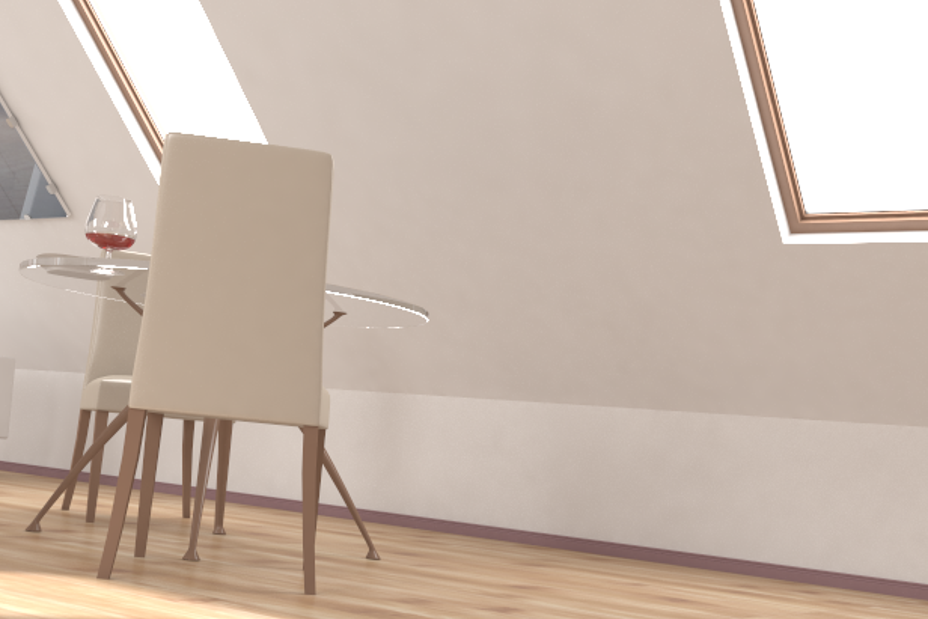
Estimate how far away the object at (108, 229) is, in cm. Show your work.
Edge pixels: (109, 196), (109, 255)
Real span ≈ 16.1 cm
Span in the image = 255 - 196 = 59 px
Focal length ≈ 1340 px
Depth = focal length · real span / span in the image = 1340 · 16.1 / 59 = 365.7 cm
